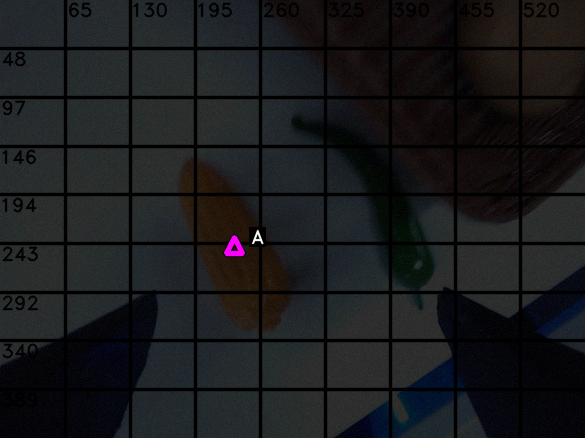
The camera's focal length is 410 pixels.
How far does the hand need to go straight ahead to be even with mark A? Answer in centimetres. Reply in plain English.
14 centimetres in the pointing direction.
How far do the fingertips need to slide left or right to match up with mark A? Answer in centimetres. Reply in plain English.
Around 4 centimetres left.
